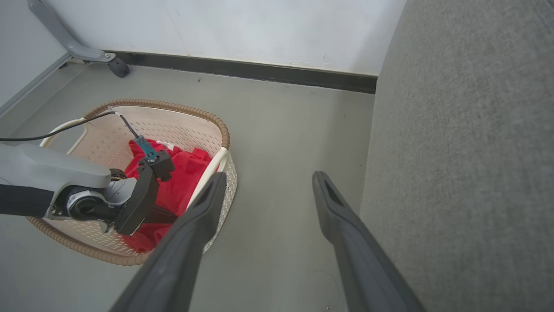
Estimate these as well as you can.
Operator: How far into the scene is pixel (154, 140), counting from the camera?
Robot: around 45.3cm
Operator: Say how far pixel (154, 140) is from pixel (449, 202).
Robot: around 50.0cm
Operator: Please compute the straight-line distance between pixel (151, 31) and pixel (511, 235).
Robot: around 80.1cm
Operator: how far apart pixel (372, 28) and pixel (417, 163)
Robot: around 39.0cm
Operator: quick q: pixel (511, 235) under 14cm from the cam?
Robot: yes
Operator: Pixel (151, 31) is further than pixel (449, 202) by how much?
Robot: around 49.4cm
